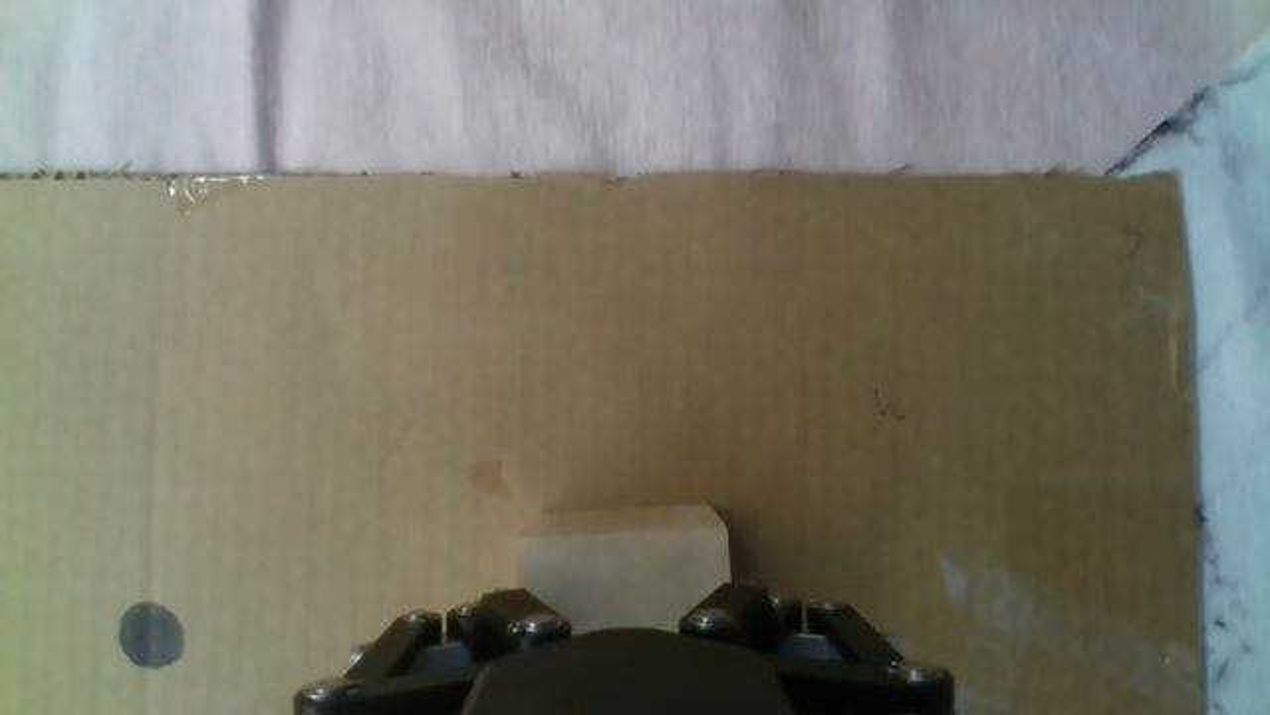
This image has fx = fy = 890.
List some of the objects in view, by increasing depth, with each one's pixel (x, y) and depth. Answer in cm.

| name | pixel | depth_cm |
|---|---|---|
| brown cardboard sheet | [249, 429] | 30.6 |
| white cloth | [221, 86] | 31.9 |

